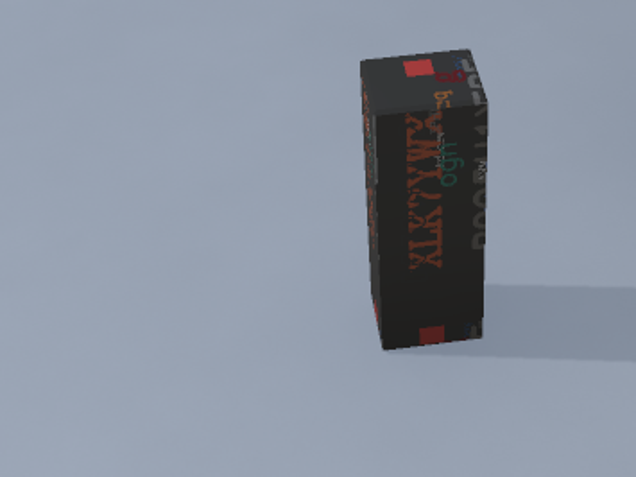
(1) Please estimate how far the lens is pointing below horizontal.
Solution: 41 deg
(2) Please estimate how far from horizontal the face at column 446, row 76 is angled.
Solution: 0 deg
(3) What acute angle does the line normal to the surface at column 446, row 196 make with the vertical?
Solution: 90 deg
